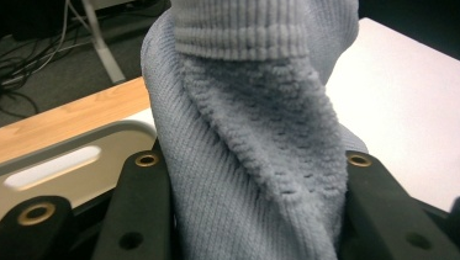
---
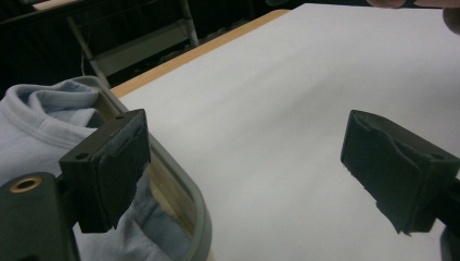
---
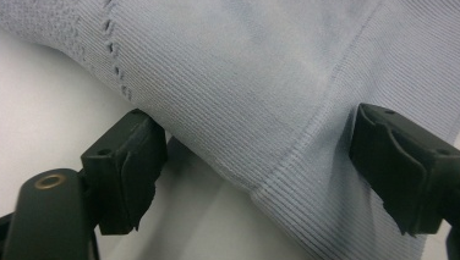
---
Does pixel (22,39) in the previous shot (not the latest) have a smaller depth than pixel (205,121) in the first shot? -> no
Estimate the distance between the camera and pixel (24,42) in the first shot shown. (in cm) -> 164.3 centimetres
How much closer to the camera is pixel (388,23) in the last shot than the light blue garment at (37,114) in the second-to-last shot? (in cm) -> 3.9 centimetres
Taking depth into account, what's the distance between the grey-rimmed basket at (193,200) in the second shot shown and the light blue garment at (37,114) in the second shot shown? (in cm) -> 11.5 centimetres
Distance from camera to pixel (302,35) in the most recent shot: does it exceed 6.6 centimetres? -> yes
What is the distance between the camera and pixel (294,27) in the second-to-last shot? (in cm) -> 52.8 centimetres
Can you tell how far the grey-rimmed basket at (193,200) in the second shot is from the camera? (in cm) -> 12.1 centimetres
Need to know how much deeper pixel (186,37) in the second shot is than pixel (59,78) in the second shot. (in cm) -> 25.3 centimetres
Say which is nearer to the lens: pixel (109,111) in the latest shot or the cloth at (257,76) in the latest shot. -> the cloth at (257,76) in the latest shot
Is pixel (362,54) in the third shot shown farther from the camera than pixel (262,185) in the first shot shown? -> yes
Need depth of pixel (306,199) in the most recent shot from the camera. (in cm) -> 7.7 centimetres
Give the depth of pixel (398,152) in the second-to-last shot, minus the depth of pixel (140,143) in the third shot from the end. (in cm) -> -20.4 centimetres
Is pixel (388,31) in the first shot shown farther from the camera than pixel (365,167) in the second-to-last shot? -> yes
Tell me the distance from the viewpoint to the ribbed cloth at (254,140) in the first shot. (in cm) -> 6.7 centimetres
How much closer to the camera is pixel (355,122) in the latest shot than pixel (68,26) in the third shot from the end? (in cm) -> 151.6 centimetres
